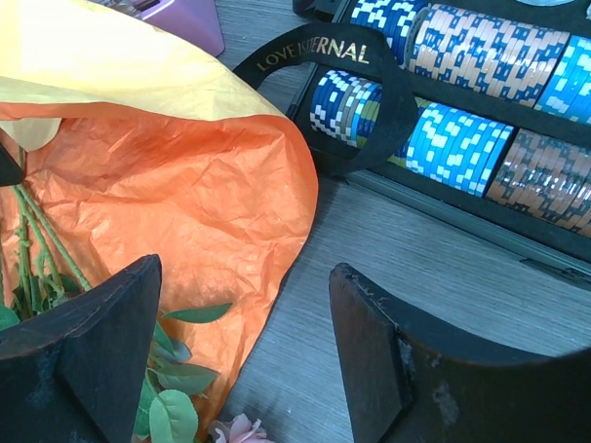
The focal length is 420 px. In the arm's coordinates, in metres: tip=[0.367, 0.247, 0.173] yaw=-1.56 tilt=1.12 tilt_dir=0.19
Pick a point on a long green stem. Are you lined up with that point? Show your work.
Long green stem: pixel (22, 190)
Spot straight below the gripper: (325, 290)
Gap right in the image ~ -0.278 m
Gap up in the image ~ 0.096 m
Image right, in the arm's axes = (cos(yaw), sin(yaw)) = (cos(-1.56), sin(-1.56)) = (0.011, -1.000)
Image up, in the arm's axes = (-sin(yaw), cos(yaw)) = (1.000, 0.011)
Move = gap right * image right + gap up * image up = -0.278 * (0.011, -1.000) + 0.096 * (1.000, 0.011) = (0.093, 0.279) m
Target = tip + move = (0.367, 0.247) + (0.093, 0.279) = (0.460, 0.526) m
Distance to move = sqrt(0.093**2 + 0.279**2) = 0.294 m
Lined up (within 0.02 m)? 0.294 >= 0.02, so no
